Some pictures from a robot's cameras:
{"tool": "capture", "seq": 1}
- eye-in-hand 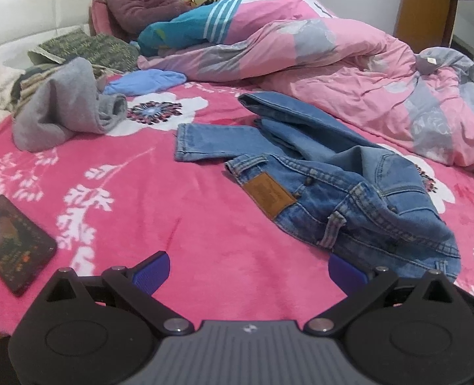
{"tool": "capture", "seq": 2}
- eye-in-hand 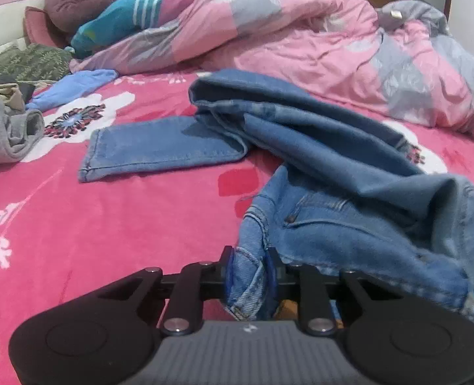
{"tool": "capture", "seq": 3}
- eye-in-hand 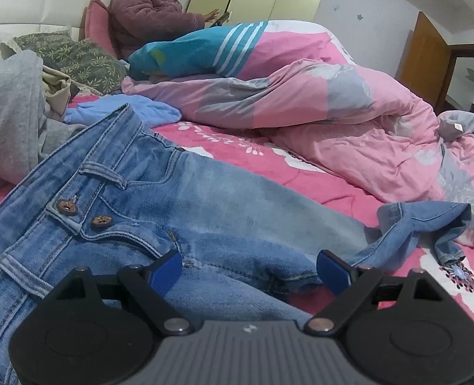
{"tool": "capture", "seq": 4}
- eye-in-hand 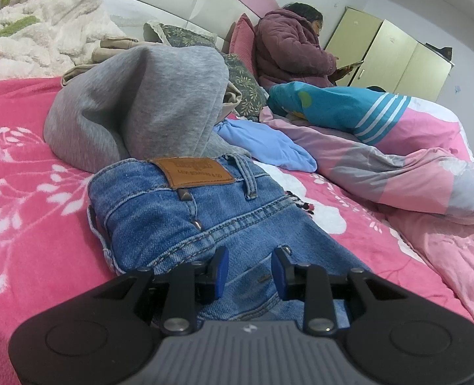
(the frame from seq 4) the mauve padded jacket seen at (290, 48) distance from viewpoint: 0.793 m
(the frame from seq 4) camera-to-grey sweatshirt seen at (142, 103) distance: 0.187 m
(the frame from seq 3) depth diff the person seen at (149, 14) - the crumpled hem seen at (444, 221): 0.366 m
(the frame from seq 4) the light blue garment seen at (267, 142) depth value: 0.439 m
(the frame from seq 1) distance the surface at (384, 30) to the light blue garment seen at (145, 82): 2.435 m
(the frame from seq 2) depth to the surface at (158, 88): 0.481 m
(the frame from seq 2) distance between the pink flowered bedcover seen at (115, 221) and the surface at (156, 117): 0.234 m
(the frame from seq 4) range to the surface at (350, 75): 1.612 m
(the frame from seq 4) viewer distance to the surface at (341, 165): 0.507 m
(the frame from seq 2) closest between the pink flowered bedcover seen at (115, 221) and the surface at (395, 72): The pink flowered bedcover seen at (115, 221)
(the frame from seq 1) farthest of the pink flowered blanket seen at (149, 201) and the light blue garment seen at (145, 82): The light blue garment
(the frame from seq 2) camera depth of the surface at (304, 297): 0.074 m
